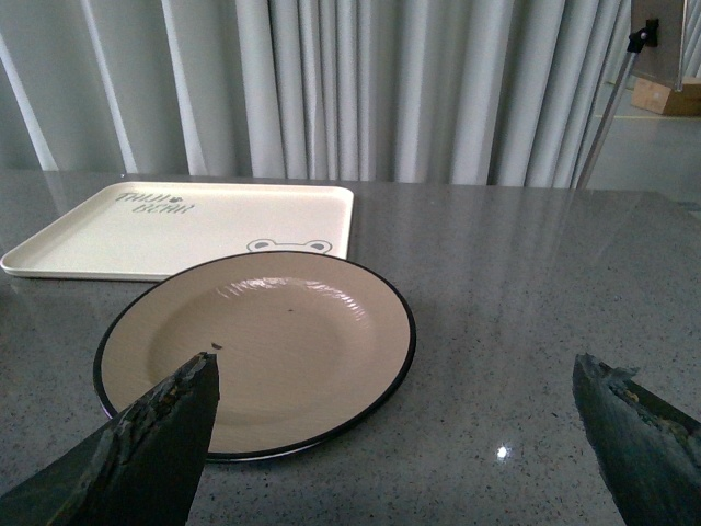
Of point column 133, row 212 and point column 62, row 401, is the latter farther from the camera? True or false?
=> false
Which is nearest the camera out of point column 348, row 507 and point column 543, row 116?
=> point column 348, row 507
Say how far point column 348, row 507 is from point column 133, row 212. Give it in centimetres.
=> ~51 centimetres
